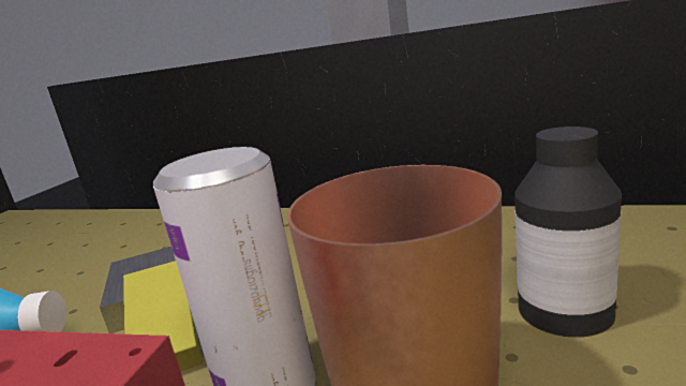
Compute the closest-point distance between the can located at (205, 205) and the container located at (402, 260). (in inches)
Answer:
0.5 inches
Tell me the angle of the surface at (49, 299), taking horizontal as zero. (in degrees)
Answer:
89 deg
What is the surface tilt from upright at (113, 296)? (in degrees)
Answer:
90 deg
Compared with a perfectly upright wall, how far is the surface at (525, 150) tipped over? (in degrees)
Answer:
0 deg
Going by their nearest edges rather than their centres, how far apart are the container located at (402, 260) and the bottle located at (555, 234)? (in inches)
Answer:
2.0 inches
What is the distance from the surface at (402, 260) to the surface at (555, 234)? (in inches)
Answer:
5.1 inches
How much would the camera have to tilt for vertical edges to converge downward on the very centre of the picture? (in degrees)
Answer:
71 deg
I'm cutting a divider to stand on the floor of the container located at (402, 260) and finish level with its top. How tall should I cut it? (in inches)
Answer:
4.2 inches
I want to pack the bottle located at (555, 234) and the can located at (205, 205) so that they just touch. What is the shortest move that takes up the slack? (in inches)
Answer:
5.1 inches
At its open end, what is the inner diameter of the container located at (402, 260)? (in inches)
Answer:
3.3 inches
